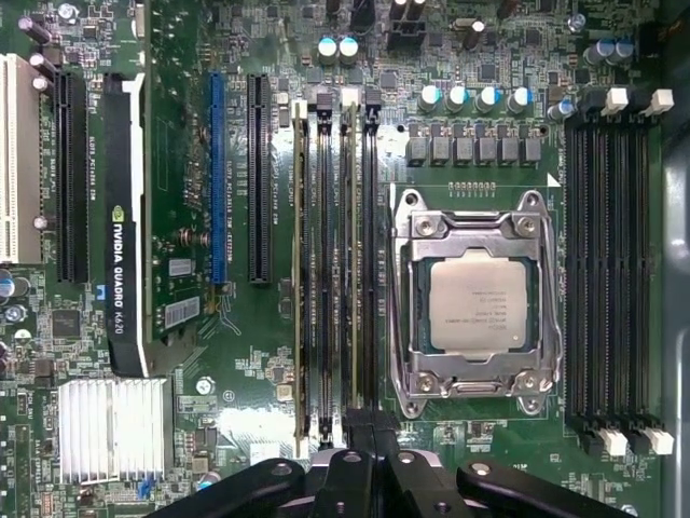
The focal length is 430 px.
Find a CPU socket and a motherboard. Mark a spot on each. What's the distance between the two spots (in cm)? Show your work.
CPU socket: pixel (475, 334), depth ≈ 18.8 cm
Motherboard: pixel (286, 215), depth ≈ 19.1 cm
Gap in the image plane ≈ 9.9 cm
Depth gap = 19.1 − 18.8 = 0.3 cm
Straight-line distance = √(gap in the image plane² + depth gap²) = √(9.9² + 0.3²) = 9.9 cm
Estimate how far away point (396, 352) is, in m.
0.19
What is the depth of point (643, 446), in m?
0.18
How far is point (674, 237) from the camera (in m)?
0.20
